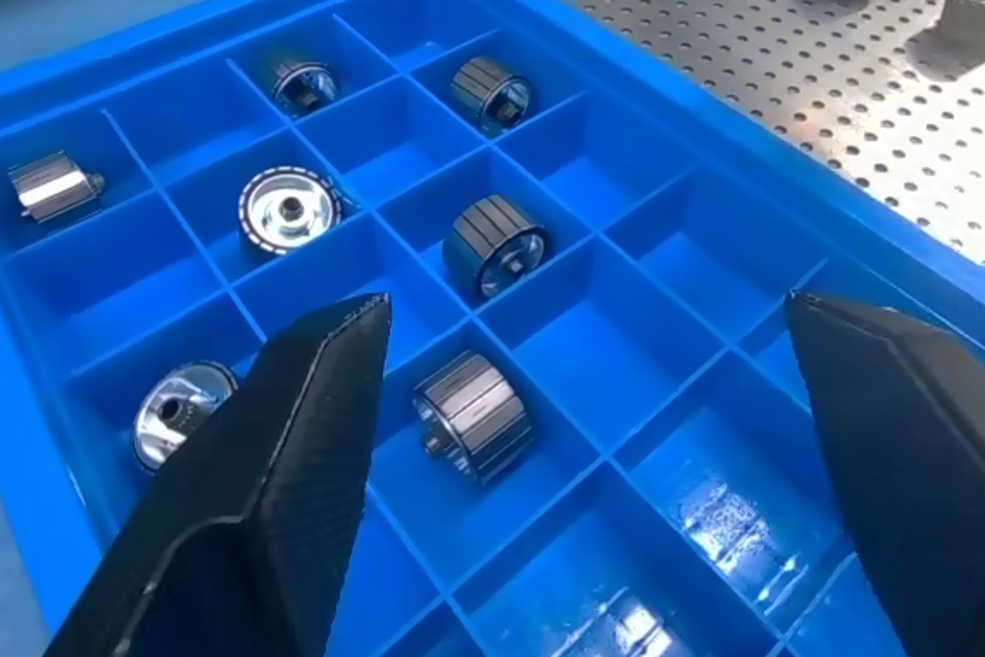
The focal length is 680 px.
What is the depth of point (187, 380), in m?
0.191
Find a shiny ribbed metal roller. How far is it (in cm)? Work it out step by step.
Pixel: (471, 414)
Edges: (434, 373), (505, 467)
Size in the image = √((505 - 434)² + (467 - 373)²) = 118 px
Physical size ≈ 3.3 cm
Distance = focal length · physical size / size in the image = 680 · 3.3 / 118 = 19.0 cm
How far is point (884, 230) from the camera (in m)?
0.199
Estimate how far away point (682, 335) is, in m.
0.209
